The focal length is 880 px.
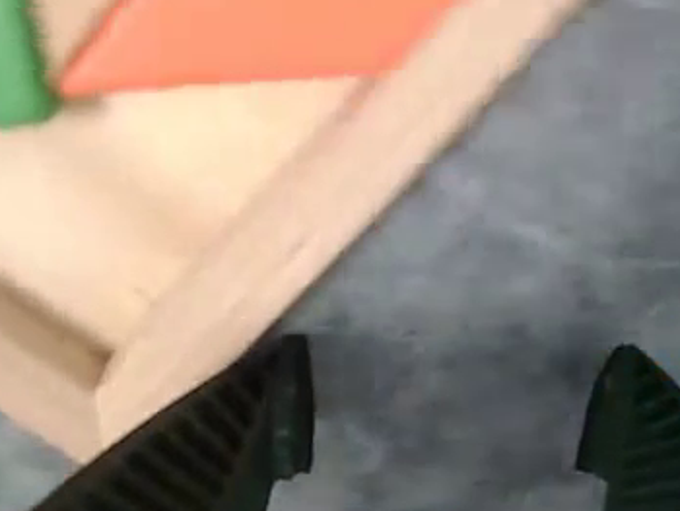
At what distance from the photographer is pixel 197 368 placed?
11.9 centimetres

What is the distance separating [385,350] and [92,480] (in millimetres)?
46

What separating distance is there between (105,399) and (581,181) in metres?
0.07

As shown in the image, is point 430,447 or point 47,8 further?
point 430,447

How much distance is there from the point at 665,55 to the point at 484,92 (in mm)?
26

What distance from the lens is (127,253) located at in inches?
4.71

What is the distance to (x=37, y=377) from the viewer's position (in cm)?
11.6

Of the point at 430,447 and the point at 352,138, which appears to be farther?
the point at 430,447

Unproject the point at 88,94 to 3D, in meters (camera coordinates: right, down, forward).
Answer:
(-0.031, -0.020, 0.107)

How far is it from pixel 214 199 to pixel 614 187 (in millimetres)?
54

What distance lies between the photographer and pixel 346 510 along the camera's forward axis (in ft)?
0.45

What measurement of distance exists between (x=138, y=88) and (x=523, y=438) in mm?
76

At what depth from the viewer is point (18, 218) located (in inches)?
4.58

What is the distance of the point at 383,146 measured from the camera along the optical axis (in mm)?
107

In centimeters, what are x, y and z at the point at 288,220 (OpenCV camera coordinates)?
(-0.7, -0.4, 11.1)

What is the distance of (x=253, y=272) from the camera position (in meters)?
0.11

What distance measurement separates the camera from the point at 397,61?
10.5 centimetres

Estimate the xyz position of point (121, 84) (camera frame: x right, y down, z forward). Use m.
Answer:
(-0.026, -0.021, 0.105)

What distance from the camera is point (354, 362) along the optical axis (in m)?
0.13
